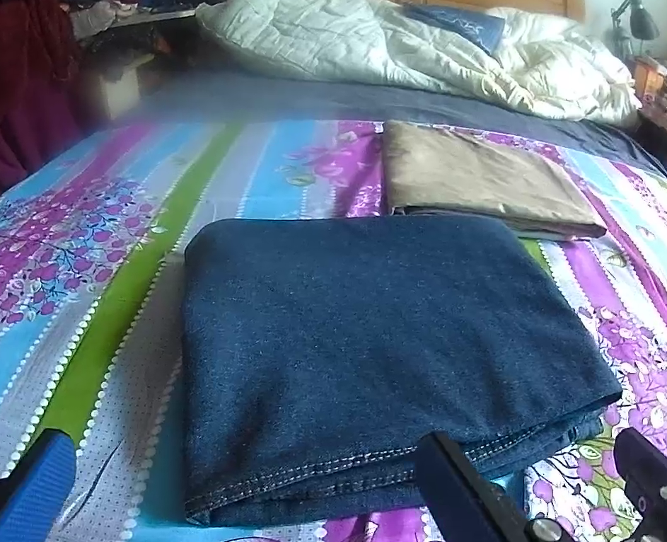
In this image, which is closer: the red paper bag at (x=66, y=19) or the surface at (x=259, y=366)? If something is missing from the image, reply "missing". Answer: missing
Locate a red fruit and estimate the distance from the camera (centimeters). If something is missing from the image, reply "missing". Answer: missing
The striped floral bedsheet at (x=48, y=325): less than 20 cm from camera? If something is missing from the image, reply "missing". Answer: no
